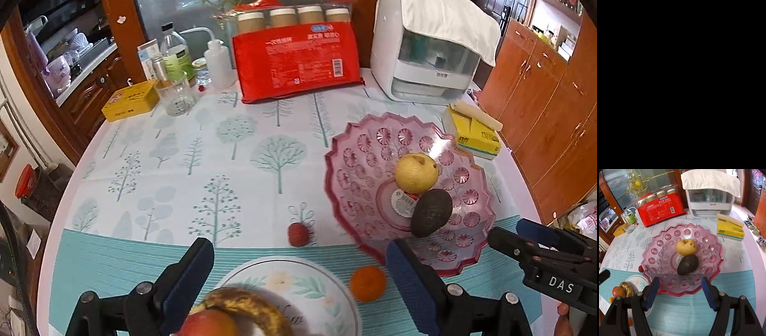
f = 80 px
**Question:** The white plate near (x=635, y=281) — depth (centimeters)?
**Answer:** around 29.1 centimeters

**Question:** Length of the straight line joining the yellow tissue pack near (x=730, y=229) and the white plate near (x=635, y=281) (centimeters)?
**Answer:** around 47.9 centimeters

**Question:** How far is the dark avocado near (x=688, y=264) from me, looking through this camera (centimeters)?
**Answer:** around 23.5 centimeters

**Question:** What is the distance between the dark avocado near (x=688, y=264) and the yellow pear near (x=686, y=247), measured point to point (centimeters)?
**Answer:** around 6.1 centimeters

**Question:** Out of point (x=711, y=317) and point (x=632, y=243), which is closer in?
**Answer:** point (x=711, y=317)

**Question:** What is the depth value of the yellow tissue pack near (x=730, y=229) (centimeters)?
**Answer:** around 28.6 centimeters

